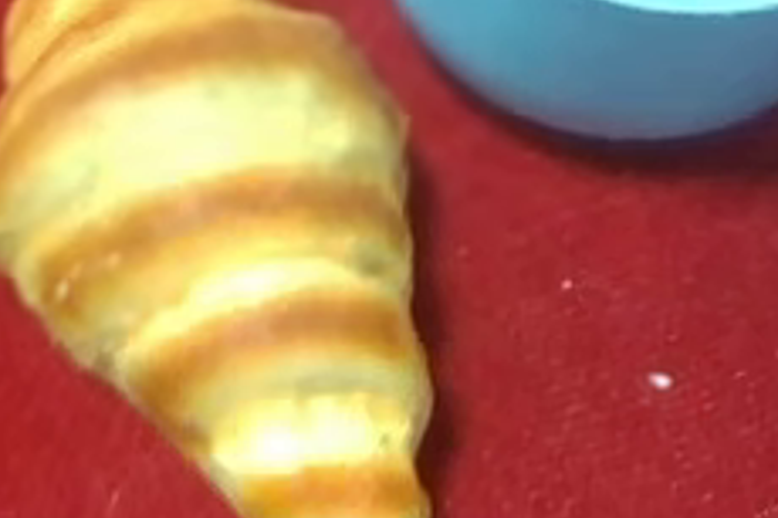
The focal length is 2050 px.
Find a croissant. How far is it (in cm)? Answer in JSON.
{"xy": [194, 174], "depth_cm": 34.2}
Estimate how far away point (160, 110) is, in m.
0.34
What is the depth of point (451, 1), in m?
0.37
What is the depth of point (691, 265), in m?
0.39
